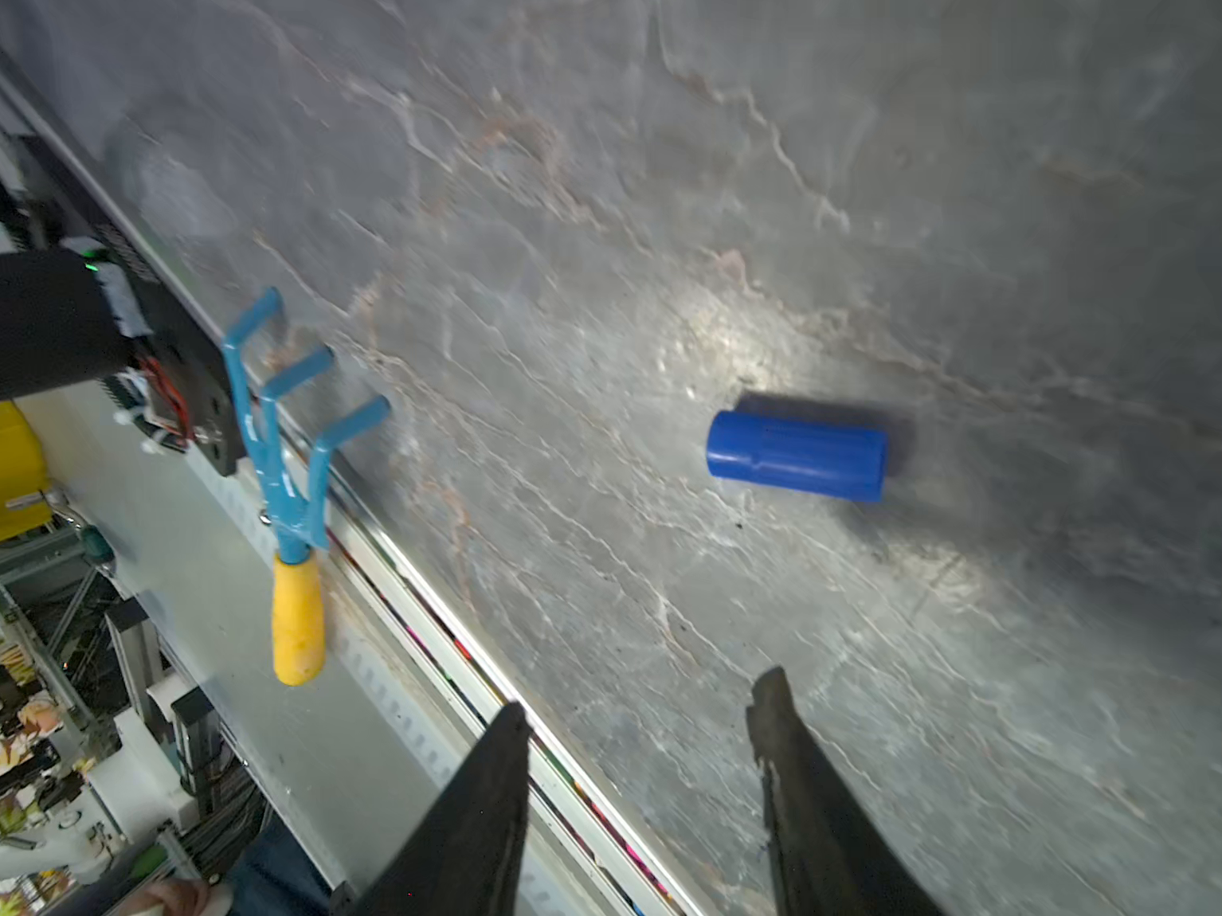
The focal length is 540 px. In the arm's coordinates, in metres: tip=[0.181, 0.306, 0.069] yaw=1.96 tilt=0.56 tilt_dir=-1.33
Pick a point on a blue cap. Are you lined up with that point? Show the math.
Blue cap: pixel (823, 459)
Spot straight below the gripper: (746, 570)
Offset right in the picture ≈ 0.017 m
Offset up in the picture ≈ 0.038 m
Picture right, in the arm's axes = (cos(yaw), sin(yaw)) = (cos(1.96), sin(1.96)) = (-0.379, 0.925)
Picture up, in the arm's axes = (-sin(yaw), cos(yaw)) = (-0.925, -0.379)
Move = offset right × picture right + offset up × picture up = 0.017 × (-0.379, 0.925) + 0.038 × (-0.925, -0.379) = (-0.042, 0.001) m
Goal = tip + move = (0.181, 0.306) + (-0.042, 0.001) = (0.139, 0.307) m
Distance to move = √((-0.042)² + 0.001²) = 0.042 m
Lined up (within 0.02 m)? 0.042 ≥ 0.02, so no
